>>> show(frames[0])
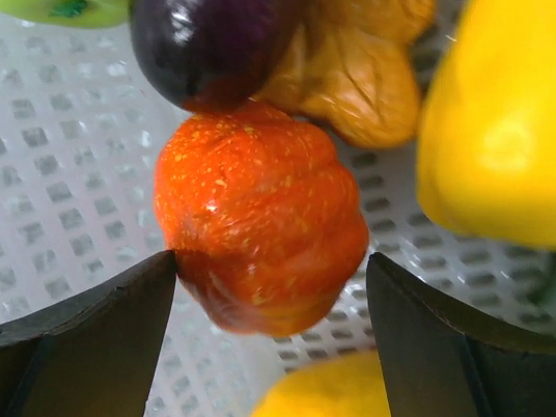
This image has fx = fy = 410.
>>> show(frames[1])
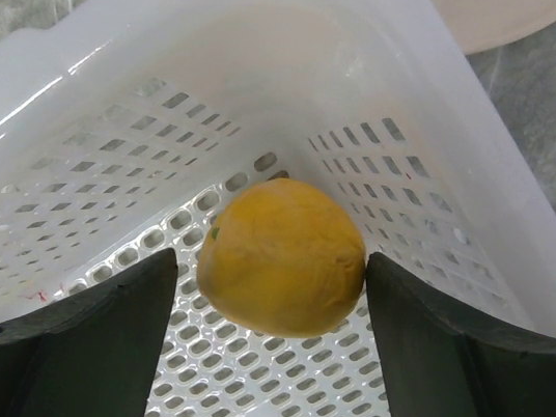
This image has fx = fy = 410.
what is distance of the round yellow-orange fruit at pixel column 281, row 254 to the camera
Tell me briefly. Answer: That's 12.6cm.
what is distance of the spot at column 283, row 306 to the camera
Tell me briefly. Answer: I'd say 12.8cm.
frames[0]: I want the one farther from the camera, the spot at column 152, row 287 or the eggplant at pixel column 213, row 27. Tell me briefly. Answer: The spot at column 152, row 287, by depth.
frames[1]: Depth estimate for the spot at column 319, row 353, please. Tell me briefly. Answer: The camera is 20.1cm from the spot at column 319, row 353.
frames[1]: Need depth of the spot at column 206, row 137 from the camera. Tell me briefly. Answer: I'd estimate 14.5cm.
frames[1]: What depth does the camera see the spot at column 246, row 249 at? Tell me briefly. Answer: Somewhere near 12.9cm.
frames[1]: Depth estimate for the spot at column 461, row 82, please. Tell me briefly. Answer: Its depth is about 7.6cm.
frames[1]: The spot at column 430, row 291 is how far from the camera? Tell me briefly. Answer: About 10.2cm from the camera.
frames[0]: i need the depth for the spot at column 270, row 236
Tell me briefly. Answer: About 11.2cm.
